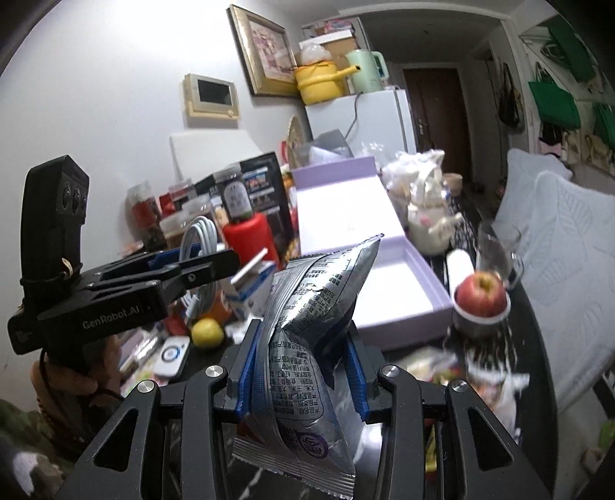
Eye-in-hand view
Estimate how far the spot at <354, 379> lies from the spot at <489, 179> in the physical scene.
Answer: 368.4 centimetres
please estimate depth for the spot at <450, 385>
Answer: 6.1 centimetres
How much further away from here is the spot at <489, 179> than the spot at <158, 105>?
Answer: 197.0 centimetres
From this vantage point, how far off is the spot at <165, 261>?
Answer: 17.4 centimetres
